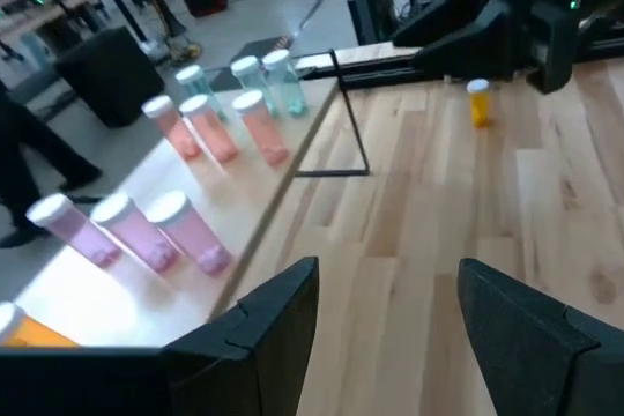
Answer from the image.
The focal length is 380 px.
Question: Which side of the orange medicine bottle @ (x=16, y=329) is its near side to the gripper, left or right, as the camera sees it?
Answer: right

Question: Looking from the bottom of the picture upward, is the orange medicine bottle @ (x=16, y=329) seen earlier than the white cap @ (x=54, y=206)?
Answer: yes

